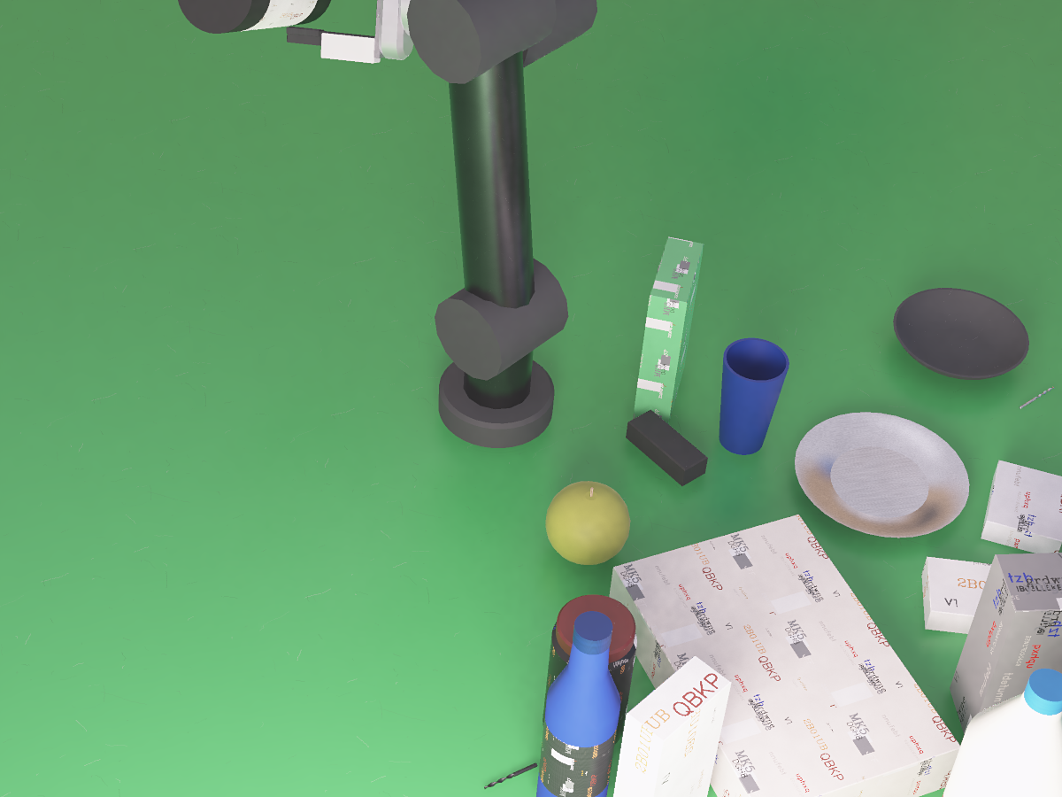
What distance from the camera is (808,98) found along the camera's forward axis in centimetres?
244.3

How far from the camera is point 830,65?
8.206 ft

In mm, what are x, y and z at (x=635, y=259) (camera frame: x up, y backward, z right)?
(157, -2187, 119)

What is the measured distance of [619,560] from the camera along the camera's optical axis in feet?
6.08

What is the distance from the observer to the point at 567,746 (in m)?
1.55

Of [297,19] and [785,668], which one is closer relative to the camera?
[785,668]

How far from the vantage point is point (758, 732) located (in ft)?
5.39

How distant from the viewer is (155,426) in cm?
194.6

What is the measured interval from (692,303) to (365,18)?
0.78 meters

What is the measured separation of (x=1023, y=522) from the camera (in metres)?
1.89

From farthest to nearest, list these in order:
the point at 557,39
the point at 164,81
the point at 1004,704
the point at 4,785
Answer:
the point at 164,81 > the point at 557,39 > the point at 4,785 > the point at 1004,704

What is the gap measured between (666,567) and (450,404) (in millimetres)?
308

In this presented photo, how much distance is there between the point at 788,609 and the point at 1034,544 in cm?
30.0

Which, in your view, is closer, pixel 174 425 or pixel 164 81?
pixel 174 425

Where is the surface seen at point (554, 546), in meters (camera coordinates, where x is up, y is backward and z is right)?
(-0.141, -1.826, 0.022)

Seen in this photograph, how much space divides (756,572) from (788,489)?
18.3 cm

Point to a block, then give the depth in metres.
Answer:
(666,447), 1.934 metres

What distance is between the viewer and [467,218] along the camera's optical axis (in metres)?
1.81
